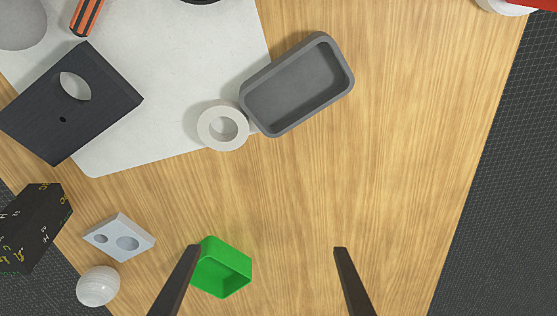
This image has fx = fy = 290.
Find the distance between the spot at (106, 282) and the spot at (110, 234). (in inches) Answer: 3
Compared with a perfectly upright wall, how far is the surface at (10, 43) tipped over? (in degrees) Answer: 40
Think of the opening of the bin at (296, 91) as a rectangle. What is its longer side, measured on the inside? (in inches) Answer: 4
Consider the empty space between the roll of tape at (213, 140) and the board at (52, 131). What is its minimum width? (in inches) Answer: 2
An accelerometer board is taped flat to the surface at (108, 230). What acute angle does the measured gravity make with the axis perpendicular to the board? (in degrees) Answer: 0
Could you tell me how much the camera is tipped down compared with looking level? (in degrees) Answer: 56
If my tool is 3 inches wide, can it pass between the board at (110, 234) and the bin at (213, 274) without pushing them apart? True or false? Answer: false
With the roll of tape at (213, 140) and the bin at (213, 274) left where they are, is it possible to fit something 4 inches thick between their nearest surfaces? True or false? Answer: true
